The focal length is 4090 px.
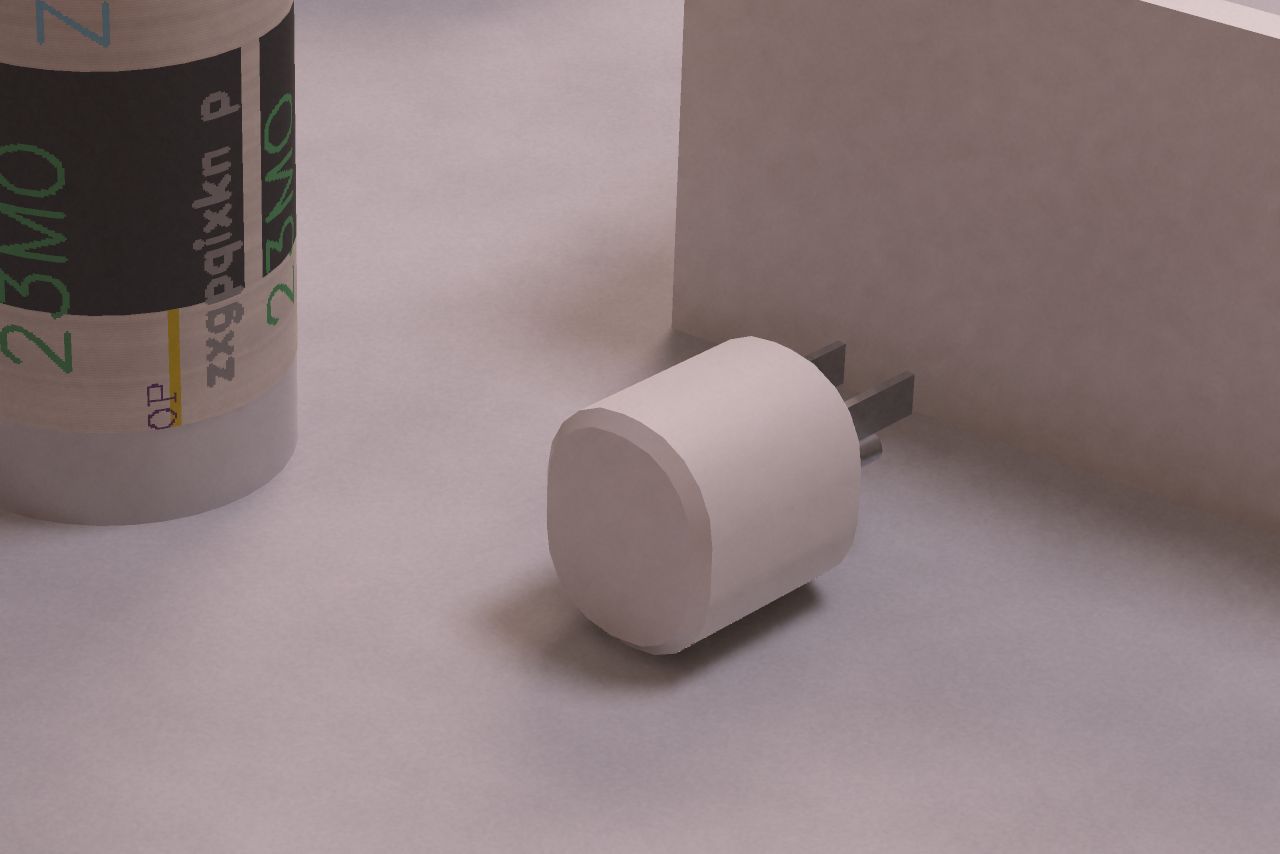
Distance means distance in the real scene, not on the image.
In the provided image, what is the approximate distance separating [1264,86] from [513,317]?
5.34 inches

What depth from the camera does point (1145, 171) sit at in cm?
57.5

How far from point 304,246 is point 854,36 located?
4.33 inches

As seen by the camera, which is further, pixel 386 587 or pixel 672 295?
pixel 672 295

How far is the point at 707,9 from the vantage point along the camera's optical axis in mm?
610

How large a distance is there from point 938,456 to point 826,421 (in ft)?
0.188

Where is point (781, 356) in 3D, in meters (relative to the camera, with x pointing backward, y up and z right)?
(-0.555, 0.010, 0.019)

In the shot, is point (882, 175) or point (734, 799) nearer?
point (734, 799)

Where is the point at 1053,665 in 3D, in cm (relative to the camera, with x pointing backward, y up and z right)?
(-55.3, -3.2, 5.6)

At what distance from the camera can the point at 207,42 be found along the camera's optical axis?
0.549m

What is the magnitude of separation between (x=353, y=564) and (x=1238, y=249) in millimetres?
131

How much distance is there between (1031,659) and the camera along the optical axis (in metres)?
0.555

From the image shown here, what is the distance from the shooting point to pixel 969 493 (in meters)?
0.594

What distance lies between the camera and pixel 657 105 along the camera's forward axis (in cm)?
71.3

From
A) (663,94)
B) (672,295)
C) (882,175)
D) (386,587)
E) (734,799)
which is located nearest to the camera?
(734,799)

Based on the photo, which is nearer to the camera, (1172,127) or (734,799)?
(734,799)

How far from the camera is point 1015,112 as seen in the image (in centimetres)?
58.4

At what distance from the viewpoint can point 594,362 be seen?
627 mm

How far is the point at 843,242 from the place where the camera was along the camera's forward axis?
24.08 inches

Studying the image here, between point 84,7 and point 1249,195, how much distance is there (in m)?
0.162

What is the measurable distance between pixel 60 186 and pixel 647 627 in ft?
0.326

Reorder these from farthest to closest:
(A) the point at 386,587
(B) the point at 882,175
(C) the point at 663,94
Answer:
1. (C) the point at 663,94
2. (B) the point at 882,175
3. (A) the point at 386,587

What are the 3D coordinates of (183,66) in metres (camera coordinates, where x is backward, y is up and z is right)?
(-0.549, 0.048, -0.061)
